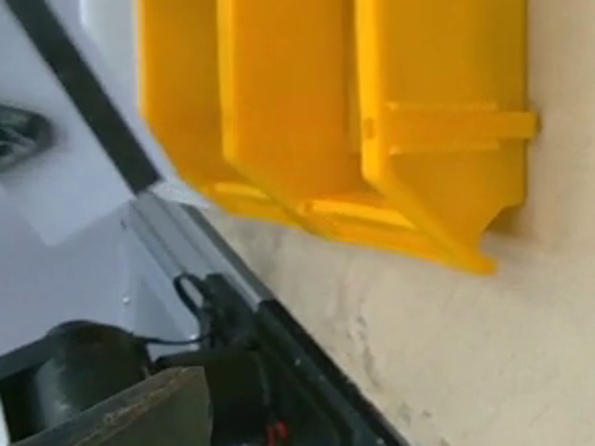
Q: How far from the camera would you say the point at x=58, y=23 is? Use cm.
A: around 33.1 cm
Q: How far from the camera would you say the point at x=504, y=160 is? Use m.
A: around 0.335 m
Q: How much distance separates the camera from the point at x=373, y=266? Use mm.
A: around 461 mm
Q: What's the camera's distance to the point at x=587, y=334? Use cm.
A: around 32.0 cm
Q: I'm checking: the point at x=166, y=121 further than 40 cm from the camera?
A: yep
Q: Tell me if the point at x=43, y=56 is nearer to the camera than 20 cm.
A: nope
